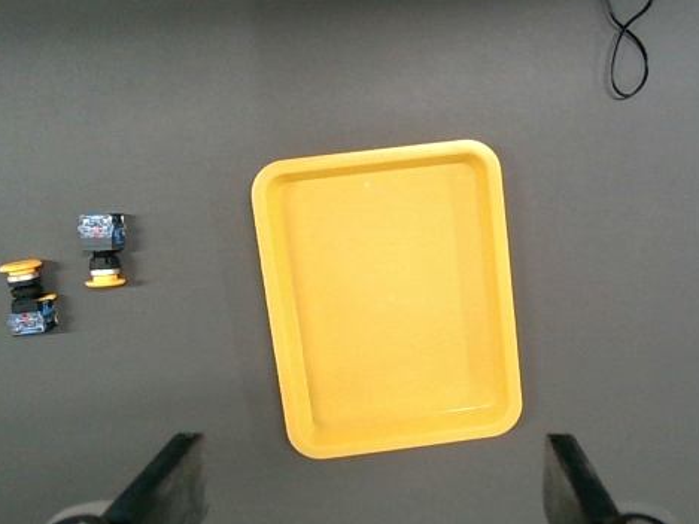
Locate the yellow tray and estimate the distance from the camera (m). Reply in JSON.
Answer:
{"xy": [385, 295], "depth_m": 0.654}

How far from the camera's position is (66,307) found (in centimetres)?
67.9

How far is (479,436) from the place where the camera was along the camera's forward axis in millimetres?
648

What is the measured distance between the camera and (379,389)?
0.671 metres

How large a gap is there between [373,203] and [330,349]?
17.4 centimetres

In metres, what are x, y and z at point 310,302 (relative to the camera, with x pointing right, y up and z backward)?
(-0.042, -0.046, -0.659)

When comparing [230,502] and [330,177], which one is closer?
[330,177]

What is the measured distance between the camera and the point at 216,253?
660mm

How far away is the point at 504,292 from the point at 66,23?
55.1 cm

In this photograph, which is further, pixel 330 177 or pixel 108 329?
pixel 108 329

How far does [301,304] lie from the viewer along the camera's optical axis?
66.0 cm

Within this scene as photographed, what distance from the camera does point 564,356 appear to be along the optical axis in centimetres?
65.6

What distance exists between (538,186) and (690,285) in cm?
21.6

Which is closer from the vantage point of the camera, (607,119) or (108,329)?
(607,119)

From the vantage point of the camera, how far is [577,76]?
61.1cm

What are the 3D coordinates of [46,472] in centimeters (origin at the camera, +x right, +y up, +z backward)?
(-35.2, -24.7, -70.8)

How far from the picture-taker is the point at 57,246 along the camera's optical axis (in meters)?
0.670

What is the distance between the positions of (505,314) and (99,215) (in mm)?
450
